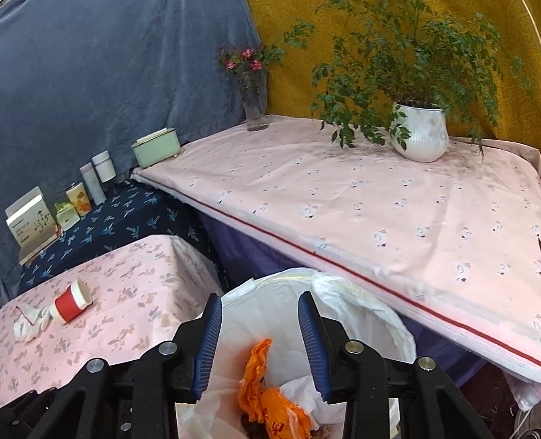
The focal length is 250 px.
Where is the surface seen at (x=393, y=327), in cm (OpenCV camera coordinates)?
(13.0, 10.9, 22.0)

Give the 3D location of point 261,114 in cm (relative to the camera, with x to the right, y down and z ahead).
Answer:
(-3.6, -48.2, 107.3)

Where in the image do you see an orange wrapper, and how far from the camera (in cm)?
(278, 411), 27.6 cm

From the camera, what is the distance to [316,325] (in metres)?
0.091

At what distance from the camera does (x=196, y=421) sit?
168 mm

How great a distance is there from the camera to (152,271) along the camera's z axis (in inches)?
15.57

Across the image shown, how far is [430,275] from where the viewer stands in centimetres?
24.4

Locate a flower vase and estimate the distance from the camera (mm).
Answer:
[256, 102], 1065 mm

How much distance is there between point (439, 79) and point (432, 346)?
0.486 meters

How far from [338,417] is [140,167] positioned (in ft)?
3.666

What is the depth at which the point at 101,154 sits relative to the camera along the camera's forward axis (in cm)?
87.0

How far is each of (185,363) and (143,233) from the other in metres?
0.827

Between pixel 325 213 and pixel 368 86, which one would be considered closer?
pixel 325 213

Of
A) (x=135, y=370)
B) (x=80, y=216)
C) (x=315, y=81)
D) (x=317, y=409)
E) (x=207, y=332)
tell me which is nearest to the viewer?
(x=135, y=370)

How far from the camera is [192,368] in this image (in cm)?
6.7

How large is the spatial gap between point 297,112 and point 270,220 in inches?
34.82

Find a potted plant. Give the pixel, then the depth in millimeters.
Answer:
(419, 131), 475 millimeters

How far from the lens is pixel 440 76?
0.365m

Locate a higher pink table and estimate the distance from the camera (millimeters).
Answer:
(378, 211), 379 millimeters

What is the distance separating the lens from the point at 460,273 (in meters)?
0.234

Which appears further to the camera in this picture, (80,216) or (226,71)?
(226,71)
